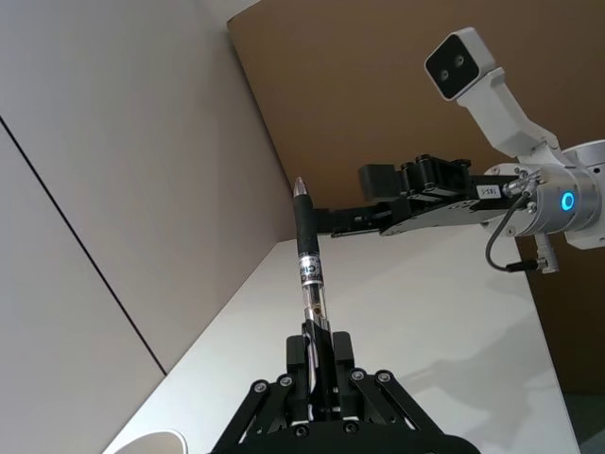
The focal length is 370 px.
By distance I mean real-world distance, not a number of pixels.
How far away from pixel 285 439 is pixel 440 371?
1.043ft

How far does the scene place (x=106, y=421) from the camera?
479mm

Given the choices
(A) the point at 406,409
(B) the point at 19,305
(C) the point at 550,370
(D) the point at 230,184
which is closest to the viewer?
(A) the point at 406,409

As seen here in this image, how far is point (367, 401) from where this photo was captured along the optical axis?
0.148 meters

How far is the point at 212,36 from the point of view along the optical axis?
0.792m

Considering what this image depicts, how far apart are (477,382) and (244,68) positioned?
749 mm

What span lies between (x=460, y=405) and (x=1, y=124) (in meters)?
0.583

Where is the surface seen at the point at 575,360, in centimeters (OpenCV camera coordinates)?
(65.4, 33.6, 89.1)

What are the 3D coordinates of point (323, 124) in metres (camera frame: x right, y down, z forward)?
(0.043, -0.216, 0.829)

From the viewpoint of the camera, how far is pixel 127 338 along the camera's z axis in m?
0.525

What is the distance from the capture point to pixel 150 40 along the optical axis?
64.0cm

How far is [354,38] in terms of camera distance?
0.715m

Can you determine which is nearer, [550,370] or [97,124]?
[550,370]

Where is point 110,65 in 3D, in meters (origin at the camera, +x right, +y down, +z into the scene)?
(-0.297, -0.239, 0.565)

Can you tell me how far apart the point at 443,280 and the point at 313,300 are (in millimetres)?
412

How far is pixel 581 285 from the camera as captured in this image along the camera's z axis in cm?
79.1

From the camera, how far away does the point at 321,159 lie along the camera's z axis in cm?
87.5

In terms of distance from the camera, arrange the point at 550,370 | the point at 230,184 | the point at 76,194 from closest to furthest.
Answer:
the point at 550,370 → the point at 76,194 → the point at 230,184

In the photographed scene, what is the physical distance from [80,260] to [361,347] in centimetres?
38.3

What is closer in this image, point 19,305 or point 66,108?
point 19,305

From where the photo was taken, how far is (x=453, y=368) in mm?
393

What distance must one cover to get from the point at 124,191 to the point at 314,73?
17.76 inches

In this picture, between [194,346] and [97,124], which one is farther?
[194,346]
